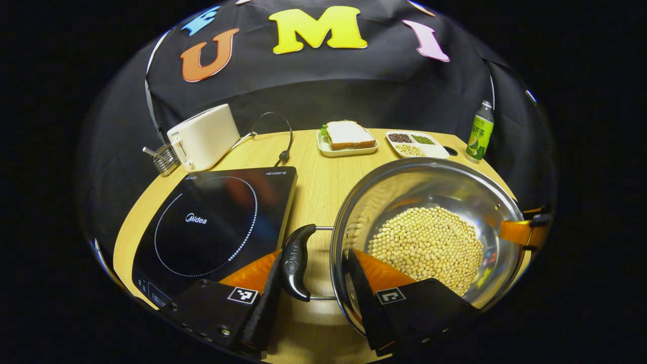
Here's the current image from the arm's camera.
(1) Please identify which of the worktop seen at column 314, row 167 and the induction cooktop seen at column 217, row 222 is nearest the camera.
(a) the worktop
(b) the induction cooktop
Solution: b
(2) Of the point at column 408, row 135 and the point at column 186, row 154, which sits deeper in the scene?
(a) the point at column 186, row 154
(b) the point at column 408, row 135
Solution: b
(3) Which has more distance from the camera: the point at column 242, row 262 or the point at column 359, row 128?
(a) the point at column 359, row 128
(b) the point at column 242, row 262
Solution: a
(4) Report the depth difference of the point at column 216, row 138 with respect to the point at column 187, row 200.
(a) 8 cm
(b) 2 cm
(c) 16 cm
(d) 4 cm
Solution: c
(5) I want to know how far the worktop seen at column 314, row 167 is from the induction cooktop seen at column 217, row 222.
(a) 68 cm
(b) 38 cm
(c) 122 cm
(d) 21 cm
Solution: d
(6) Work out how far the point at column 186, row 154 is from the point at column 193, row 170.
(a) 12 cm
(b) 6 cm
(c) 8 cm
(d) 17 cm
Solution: b
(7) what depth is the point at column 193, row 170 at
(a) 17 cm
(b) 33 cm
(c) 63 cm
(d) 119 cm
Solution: b
